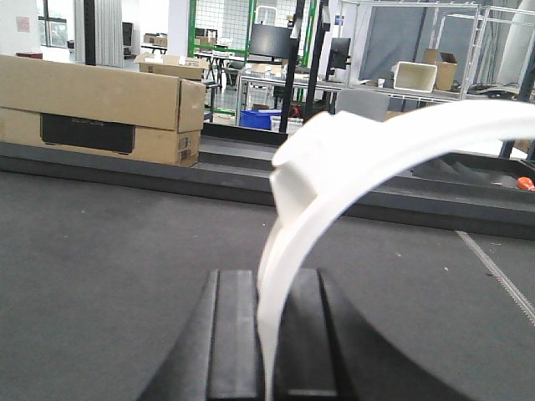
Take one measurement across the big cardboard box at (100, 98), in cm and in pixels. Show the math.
Actual size ~ 21.0 cm
Edge pixels: (93, 153), (104, 68)
Size in pixels = sqrt((104 - 93)**2 + (153 - 68)**2) = 86 px
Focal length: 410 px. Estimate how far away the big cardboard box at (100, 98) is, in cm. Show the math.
Depth = focal length * actual size / size in pixels = 410 * 21.0 / 86 = 100.1 cm
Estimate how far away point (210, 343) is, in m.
0.081
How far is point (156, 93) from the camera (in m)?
0.994
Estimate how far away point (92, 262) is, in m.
0.732
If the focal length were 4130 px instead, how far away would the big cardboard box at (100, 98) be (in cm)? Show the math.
Depth = focal length * actual size / size in pixels = 4130 * 21.0 / 86 = 1008.5 cm
